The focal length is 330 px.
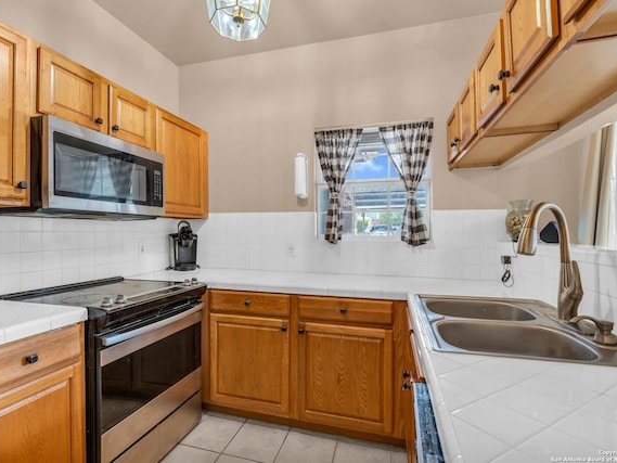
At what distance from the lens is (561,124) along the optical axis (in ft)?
4.86

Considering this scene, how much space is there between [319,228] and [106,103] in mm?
1656

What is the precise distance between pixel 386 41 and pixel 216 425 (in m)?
2.97

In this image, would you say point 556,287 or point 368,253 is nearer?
point 556,287

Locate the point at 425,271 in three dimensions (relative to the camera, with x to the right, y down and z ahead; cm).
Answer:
(85, 29, 243)

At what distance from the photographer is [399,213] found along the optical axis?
8.42ft

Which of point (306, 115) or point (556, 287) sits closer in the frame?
point (556, 287)

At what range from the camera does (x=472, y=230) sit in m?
2.37

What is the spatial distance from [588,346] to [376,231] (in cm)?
165

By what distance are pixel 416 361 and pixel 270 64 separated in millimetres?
2561

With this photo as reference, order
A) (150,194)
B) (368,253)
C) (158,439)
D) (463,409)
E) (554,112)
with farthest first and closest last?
1. (368,253)
2. (150,194)
3. (158,439)
4. (554,112)
5. (463,409)

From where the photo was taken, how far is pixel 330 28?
2.48 meters

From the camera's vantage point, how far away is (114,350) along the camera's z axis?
1457mm

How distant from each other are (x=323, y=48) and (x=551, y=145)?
1.79 m

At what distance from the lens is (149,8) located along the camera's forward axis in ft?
7.27

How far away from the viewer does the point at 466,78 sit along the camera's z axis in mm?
2374

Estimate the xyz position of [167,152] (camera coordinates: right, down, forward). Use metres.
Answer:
(-1.02, -0.57, 2.32)

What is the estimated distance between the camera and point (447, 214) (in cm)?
242

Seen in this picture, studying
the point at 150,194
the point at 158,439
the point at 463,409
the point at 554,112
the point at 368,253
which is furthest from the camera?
the point at 368,253

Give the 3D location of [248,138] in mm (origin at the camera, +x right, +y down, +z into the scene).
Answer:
(-519, -807, 2821)

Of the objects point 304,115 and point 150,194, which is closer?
point 150,194

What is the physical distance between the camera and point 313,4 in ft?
7.27

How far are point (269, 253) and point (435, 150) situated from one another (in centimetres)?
151
